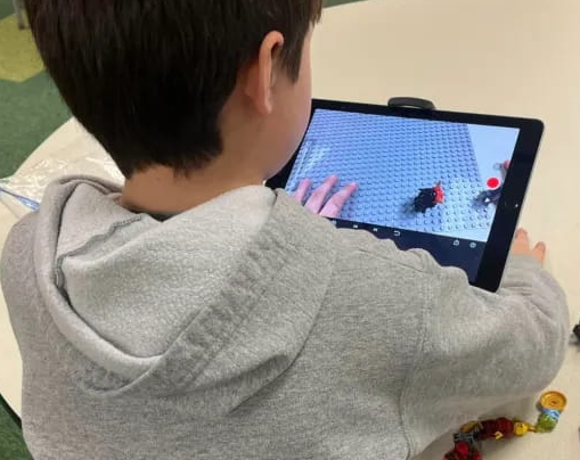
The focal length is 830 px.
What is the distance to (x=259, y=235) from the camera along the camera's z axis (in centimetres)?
54

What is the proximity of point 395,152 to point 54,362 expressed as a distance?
0.45 meters

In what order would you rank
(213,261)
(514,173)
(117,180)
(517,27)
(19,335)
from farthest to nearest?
(517,27) > (117,180) > (514,173) > (19,335) > (213,261)

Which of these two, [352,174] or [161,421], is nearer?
[161,421]

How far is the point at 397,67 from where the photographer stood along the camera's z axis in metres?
1.32

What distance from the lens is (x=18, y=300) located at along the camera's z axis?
25.4 inches

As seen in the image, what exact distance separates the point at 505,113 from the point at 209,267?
747 mm

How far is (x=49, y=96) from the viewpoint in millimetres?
2984

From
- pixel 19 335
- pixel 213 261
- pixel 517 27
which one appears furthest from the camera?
pixel 517 27

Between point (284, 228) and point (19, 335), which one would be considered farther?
point (19, 335)

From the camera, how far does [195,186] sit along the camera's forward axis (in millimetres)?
681

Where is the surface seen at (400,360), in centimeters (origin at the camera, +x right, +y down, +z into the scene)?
(8, 9, 59)

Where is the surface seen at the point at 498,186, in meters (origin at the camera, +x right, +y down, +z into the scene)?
(0.21, -0.04, 0.82)

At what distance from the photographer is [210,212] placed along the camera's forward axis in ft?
1.84

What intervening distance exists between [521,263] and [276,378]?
33 centimetres

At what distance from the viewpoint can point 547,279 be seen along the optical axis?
76cm

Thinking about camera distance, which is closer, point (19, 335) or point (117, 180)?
point (19, 335)

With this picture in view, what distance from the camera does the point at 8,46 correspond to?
3.37m

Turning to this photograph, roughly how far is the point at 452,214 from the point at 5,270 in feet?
1.38

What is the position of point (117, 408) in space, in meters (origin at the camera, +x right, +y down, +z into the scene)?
(-0.12, 0.12, 0.56)

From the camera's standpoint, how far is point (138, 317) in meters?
0.54

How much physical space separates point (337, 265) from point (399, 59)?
0.84 meters

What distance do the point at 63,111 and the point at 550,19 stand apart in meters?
1.93
